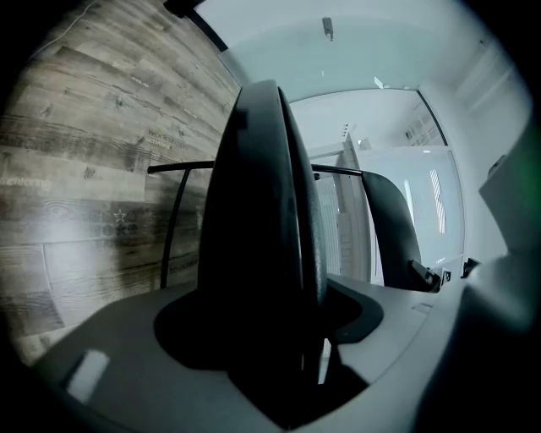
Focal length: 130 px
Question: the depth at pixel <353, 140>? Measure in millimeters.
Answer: Approximately 554 mm.

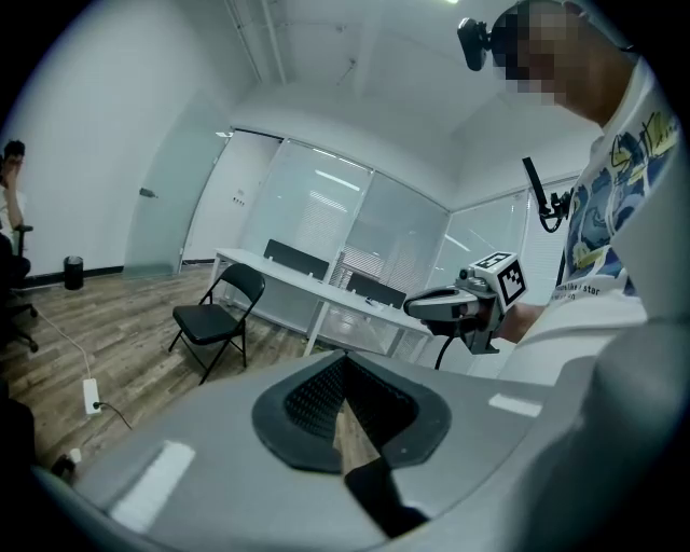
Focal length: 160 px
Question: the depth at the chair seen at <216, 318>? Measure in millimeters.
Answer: Approximately 941 mm.

